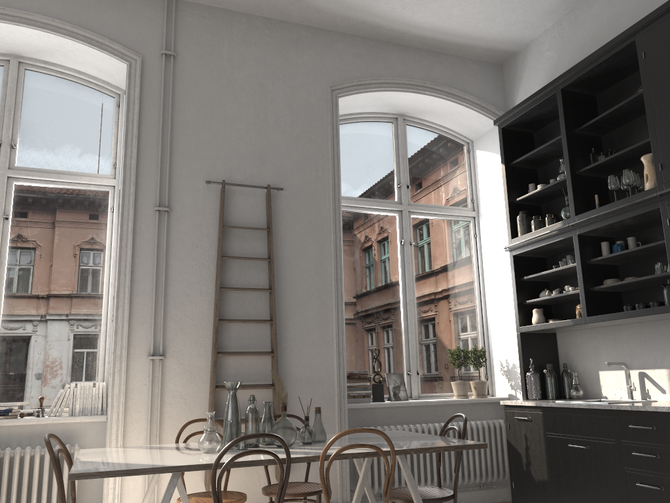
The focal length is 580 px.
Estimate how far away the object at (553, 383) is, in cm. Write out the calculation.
Opposite edges: (551, 363), (552, 399)
Actual size ≈ 31.2 cm
Apparent size = sqrt((552 - 551)^2 + (399 - 363)^2) = 36 px
Distance = focal length * actual size / apparent size = 580 * 31.2 / 36 = 502.7 cm
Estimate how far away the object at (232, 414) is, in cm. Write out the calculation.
Opposite edges: (231, 381), (230, 442)
Actual size ≈ 37.3 cm
Apparent size = sqrt((231 - 230)^2 + (442 - 381)^2) = 61 px
Distance = focal length * actual size / apparent size = 580 * 37.3 / 61 = 354.7 cm
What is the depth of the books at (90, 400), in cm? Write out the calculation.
Opposite edges: (92, 382), (90, 415)
Actual size ≈ 26.1 cm
Apparent size = sqrt((92 - 90)^2 + (415 - 382)^2) = 33 px
Distance = focal length * actual size / apparent size = 580 * 26.1 / 33 = 458.7 cm
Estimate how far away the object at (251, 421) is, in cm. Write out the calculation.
Opposite edges: (252, 394), (252, 447)
Actual size ≈ 31.9 cm
Apparent size = 447 - 394 = 53 px
Distance = focal length * actual size / apparent size = 580 * 31.9 / 53 = 349.1 cm
